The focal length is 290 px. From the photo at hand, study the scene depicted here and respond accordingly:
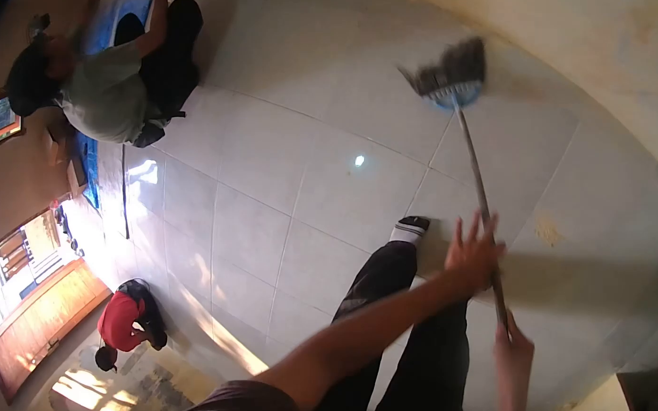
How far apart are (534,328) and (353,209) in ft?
3.272

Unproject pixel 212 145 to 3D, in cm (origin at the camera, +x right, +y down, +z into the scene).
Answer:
(-54.3, -27.9, 123.9)

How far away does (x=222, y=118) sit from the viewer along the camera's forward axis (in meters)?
1.178

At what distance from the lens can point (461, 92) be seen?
739 mm

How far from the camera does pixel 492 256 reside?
17.51 inches

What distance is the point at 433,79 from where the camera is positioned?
809mm

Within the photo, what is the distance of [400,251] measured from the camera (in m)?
0.980

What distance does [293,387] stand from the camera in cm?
27.5

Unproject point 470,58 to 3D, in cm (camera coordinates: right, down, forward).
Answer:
(40.2, -46.1, 72.1)

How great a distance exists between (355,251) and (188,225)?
99.7 cm

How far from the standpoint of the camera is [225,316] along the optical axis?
1780 millimetres

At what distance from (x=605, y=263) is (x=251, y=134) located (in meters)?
1.626

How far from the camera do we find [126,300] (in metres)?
1.968

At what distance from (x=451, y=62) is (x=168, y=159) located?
140.2cm

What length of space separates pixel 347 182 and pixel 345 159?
0.087 metres

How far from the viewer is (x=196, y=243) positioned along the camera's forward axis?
153.5 cm

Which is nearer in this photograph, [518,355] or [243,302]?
[518,355]

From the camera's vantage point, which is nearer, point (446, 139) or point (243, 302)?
point (446, 139)

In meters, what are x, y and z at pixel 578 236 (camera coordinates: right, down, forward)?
(0.940, 0.101, 0.795)

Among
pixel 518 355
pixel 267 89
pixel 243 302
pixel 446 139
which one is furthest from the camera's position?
pixel 243 302

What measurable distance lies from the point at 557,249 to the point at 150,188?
2172 mm

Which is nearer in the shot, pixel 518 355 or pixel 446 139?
pixel 518 355

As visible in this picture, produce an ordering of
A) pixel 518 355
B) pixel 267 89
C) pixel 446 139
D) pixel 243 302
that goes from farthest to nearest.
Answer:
1. pixel 243 302
2. pixel 267 89
3. pixel 446 139
4. pixel 518 355
